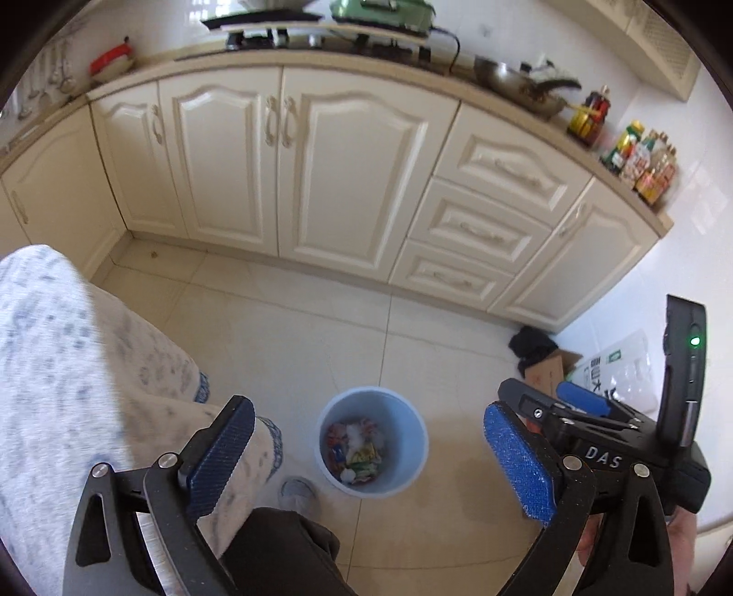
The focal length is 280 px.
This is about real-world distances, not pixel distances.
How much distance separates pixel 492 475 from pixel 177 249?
1443 mm

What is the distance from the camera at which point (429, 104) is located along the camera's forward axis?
455mm

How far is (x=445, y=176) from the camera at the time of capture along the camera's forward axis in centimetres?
59.3

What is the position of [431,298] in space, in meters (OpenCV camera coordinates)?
(0.232, -0.089, 1.053)

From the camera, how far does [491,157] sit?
52.6 centimetres

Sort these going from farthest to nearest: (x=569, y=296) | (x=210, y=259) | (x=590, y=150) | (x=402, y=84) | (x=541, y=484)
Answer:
(x=210, y=259)
(x=569, y=296)
(x=590, y=150)
(x=402, y=84)
(x=541, y=484)

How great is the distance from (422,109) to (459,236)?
35.7 cm

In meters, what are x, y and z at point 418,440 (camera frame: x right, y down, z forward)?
(0.113, 0.264, 0.610)

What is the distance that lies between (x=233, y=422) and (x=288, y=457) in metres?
0.727

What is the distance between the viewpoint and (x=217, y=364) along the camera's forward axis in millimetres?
807

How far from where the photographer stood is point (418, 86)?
42.6 centimetres

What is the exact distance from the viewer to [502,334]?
1.100 m

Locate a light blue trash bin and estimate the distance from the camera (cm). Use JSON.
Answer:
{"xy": [403, 415], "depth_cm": 62.9}

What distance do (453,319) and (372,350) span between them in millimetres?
353

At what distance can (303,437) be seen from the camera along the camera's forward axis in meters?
0.759

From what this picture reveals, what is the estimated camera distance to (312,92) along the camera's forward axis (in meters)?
0.461

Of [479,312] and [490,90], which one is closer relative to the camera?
[490,90]

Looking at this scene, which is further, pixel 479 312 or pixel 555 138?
pixel 479 312
